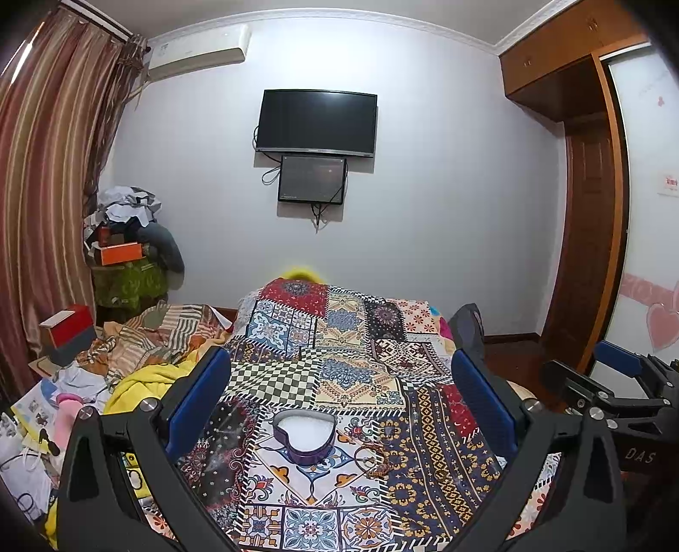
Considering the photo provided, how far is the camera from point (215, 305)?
172.5 cm

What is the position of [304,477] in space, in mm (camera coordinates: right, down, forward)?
(-47, 273, 278)

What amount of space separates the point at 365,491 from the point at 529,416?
32.8 centimetres

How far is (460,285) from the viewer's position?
176.2cm

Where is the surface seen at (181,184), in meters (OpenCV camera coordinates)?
(-1.090, -0.632, 1.503)

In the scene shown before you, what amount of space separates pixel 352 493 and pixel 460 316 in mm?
1654

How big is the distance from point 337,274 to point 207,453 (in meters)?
1.449

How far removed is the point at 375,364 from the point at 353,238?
112.1cm

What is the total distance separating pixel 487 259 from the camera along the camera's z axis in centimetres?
172.1

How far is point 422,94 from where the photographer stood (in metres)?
1.425

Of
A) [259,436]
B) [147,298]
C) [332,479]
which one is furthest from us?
[147,298]

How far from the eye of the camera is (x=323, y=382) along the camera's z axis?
488 mm

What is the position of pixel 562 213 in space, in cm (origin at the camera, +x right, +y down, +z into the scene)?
(196.6, -54.5, 164.6)

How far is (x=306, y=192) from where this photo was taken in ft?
4.925

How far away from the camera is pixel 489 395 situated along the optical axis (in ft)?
0.251

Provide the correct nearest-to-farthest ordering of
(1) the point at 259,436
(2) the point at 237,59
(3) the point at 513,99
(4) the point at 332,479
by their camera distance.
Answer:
(4) the point at 332,479, (1) the point at 259,436, (2) the point at 237,59, (3) the point at 513,99

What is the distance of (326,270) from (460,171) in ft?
3.759

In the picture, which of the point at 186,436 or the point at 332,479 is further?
the point at 332,479

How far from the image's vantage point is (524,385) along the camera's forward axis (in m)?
1.342

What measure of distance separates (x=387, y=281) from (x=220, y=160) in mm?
1385

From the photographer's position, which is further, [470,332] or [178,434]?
[470,332]

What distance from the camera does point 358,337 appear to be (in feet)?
2.737

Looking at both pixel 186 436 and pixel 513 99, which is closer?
pixel 186 436
